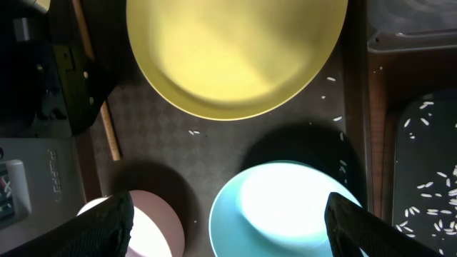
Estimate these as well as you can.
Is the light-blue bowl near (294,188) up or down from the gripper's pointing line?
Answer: Down
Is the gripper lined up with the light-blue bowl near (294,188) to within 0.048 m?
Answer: No
